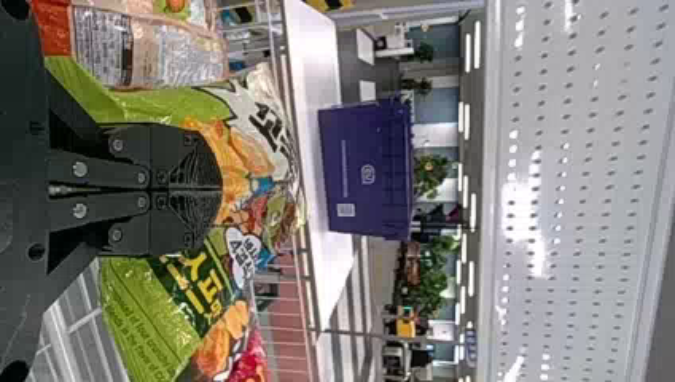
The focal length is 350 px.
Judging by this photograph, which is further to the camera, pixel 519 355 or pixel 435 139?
pixel 435 139

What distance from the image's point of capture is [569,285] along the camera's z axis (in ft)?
1.328

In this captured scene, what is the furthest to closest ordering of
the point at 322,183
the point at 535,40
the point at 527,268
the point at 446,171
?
the point at 446,171
the point at 322,183
the point at 527,268
the point at 535,40

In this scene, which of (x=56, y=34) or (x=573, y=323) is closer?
(x=56, y=34)

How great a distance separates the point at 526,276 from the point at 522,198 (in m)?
0.098

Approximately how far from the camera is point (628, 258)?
1.266 ft

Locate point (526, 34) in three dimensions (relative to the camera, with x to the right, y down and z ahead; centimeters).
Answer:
(19.4, -16.0, 35.1)

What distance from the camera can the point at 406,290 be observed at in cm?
884.8

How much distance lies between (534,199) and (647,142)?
0.120m

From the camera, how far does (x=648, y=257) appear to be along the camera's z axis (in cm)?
38.2

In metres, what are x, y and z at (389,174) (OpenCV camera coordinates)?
(0.191, -0.057, 1.280)

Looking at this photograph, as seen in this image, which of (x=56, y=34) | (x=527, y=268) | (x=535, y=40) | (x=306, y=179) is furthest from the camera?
(x=306, y=179)

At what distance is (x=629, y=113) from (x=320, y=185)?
1058mm

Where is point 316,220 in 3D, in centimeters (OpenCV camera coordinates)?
(-8.1, 11.5, 129.1)

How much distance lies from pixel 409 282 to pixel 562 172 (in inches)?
356.49

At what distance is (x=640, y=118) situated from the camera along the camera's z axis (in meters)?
0.349

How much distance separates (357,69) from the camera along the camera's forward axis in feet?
22.881

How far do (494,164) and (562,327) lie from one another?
0.730 feet

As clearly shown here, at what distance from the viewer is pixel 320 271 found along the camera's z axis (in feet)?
4.404

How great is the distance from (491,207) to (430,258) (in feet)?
30.350

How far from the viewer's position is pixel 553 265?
405 millimetres

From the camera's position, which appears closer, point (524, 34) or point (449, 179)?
point (524, 34)

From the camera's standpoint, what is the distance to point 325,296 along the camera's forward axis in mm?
1400
